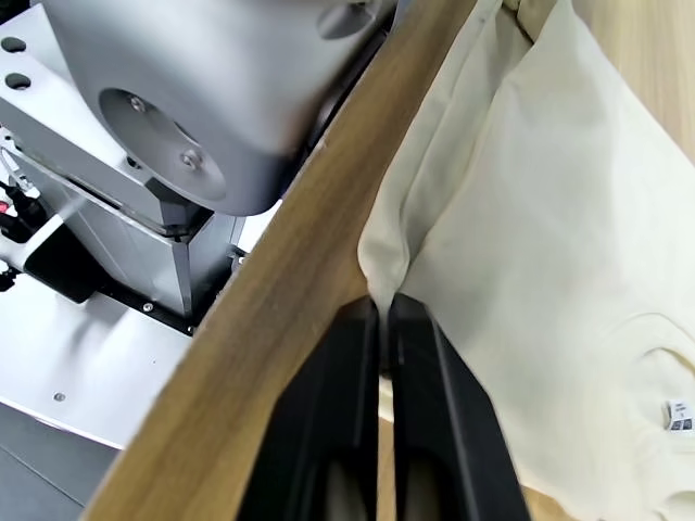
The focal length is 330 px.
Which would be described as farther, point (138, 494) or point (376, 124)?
point (376, 124)

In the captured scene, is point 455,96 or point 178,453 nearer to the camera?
point 178,453

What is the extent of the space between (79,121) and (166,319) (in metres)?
0.530

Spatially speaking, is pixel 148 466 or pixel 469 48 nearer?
pixel 148 466

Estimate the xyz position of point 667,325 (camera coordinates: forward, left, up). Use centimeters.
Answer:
(18.1, -17.3, -2.5)

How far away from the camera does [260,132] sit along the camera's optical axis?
10.9 centimetres

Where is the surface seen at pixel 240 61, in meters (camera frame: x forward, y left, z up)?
(0.096, 0.033, 0.063)

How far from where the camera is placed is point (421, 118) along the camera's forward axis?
12.3cm

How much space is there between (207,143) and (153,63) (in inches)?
1.09

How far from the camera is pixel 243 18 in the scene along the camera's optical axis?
9.0 centimetres

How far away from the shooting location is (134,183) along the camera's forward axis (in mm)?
172

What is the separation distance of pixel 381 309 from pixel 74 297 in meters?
0.678

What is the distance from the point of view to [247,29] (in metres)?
0.092

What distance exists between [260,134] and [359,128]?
0.035m

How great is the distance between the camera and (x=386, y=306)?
0.330 ft

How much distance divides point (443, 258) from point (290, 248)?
0.052 metres

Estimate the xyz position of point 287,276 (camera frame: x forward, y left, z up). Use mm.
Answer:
(103, 21, 1)

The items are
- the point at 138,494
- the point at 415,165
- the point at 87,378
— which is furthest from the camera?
the point at 87,378

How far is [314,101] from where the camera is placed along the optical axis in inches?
4.37

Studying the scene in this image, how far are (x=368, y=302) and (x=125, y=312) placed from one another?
0.669m

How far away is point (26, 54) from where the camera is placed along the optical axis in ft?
0.509

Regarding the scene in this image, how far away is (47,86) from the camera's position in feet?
0.515

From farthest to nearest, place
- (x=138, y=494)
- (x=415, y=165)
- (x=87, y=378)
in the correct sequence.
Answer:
1. (x=87, y=378)
2. (x=415, y=165)
3. (x=138, y=494)
